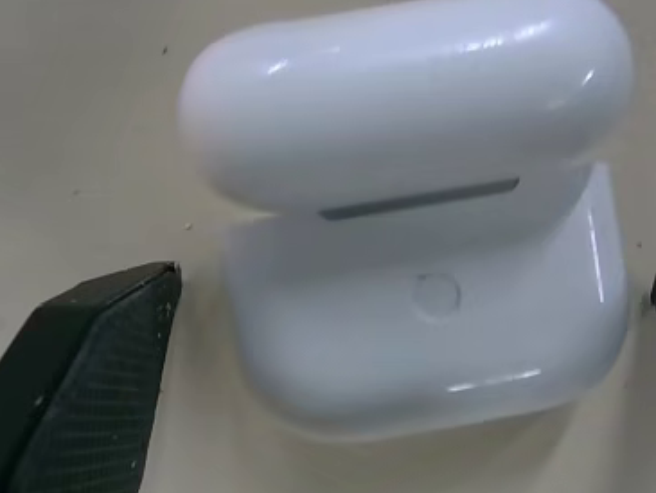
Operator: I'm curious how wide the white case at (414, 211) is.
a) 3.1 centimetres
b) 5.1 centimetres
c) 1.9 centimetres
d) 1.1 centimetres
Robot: b
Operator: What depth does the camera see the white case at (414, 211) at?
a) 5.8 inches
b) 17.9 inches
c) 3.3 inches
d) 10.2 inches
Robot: c
